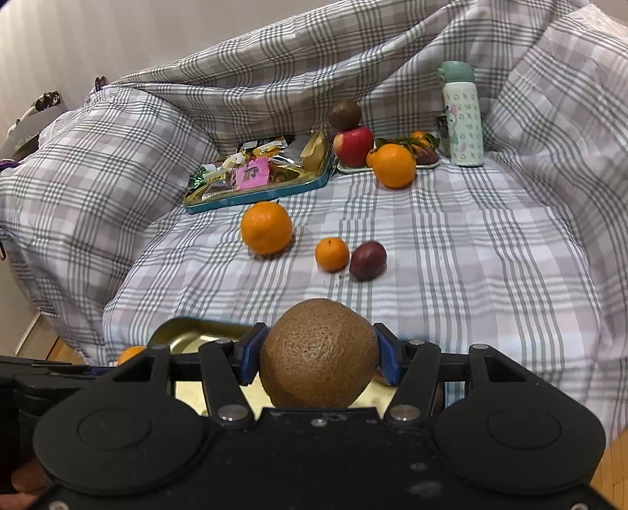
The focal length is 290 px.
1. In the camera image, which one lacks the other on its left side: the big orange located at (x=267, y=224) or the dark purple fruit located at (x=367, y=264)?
the big orange
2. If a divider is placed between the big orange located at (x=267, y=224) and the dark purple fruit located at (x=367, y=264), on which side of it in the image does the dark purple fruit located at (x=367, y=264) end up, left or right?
right
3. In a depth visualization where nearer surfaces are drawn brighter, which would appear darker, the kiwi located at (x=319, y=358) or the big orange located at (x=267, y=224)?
the big orange
